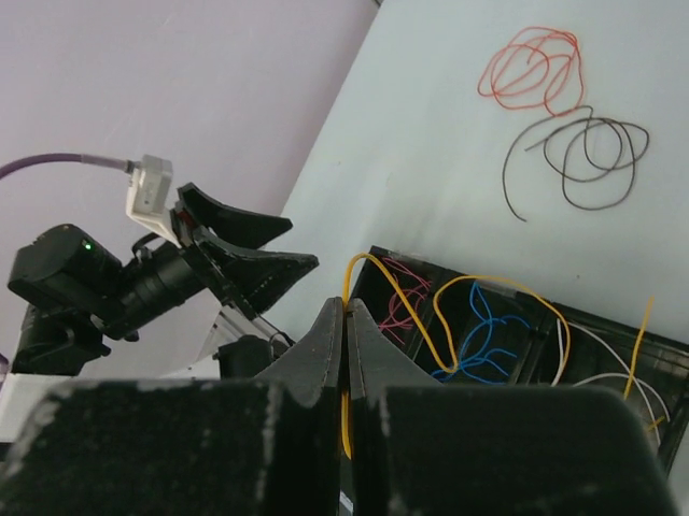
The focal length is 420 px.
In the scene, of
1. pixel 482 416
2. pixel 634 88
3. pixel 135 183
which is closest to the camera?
pixel 482 416

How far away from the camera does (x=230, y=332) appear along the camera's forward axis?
847 mm

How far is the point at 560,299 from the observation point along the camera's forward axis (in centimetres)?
45.9

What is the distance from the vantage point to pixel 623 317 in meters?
0.415

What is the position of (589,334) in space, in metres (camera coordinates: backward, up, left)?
(-0.418, -0.074, -0.240)

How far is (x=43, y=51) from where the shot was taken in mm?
592

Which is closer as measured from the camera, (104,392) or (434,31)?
(104,392)

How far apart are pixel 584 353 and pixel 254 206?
2.168ft

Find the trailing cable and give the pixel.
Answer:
(490, 280)

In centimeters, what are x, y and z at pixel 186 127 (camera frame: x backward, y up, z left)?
(-74.5, 23.8, 29.0)

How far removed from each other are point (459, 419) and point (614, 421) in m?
0.012

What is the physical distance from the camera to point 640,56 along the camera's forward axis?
0.488m

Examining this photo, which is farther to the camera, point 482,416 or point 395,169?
point 395,169

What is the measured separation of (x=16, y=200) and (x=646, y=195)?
831mm

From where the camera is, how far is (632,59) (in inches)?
19.39

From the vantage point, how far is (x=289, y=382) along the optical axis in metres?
0.077

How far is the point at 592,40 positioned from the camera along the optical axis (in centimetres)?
53.5

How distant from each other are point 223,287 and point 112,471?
1.159 ft
